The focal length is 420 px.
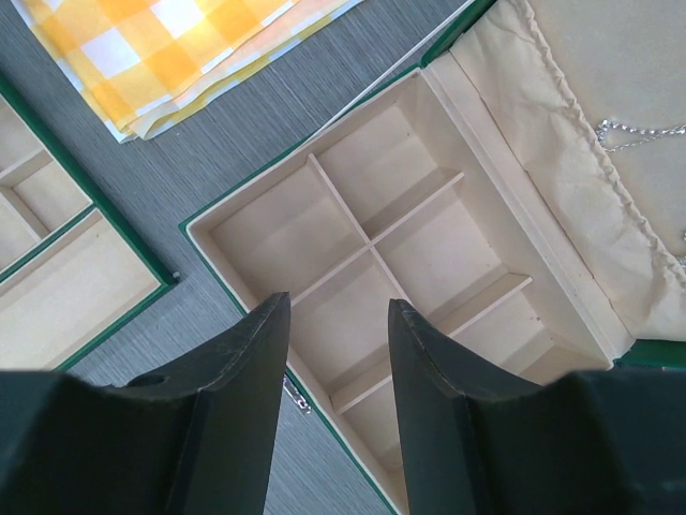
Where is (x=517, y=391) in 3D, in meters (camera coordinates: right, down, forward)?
(0.028, 0.021, 0.067)

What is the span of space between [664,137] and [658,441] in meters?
0.211

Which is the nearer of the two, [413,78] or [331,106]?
[413,78]

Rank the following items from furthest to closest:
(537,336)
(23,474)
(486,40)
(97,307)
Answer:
(537,336)
(97,307)
(486,40)
(23,474)

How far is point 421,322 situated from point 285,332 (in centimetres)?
4.9

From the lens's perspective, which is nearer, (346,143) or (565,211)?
(565,211)

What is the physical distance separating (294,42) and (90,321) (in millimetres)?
235

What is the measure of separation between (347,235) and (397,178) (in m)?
0.054

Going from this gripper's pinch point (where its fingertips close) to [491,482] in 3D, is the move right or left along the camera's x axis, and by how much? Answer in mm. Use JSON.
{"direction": "right", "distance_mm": 22}

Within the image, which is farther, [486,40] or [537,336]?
[537,336]

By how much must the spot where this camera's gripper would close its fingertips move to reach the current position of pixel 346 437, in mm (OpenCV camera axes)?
(4, 89, 100)

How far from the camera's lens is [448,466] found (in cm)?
6.6

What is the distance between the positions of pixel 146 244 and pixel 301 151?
129 mm

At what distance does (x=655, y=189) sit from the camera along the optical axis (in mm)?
205

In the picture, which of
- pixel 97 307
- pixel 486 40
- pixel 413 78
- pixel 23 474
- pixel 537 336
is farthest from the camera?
pixel 537 336

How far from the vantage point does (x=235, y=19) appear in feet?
0.924

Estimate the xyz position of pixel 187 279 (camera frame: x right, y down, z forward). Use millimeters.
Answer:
(-108, 15, 288)

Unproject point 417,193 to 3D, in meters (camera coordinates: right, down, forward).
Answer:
(0.052, -0.046, 0.303)

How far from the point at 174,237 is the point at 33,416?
0.271 meters

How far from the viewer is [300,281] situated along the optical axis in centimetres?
29.3

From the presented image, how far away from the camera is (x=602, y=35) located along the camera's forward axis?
0.184 meters

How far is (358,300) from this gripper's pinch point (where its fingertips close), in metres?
0.151

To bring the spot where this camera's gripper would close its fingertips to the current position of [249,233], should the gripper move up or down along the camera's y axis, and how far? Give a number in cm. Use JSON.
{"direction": "up", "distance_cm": 3.4}

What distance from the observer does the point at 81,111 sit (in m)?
0.277

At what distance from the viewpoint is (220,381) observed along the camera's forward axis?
0.074 metres

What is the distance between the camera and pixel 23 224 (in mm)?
257

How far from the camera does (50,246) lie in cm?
26.5
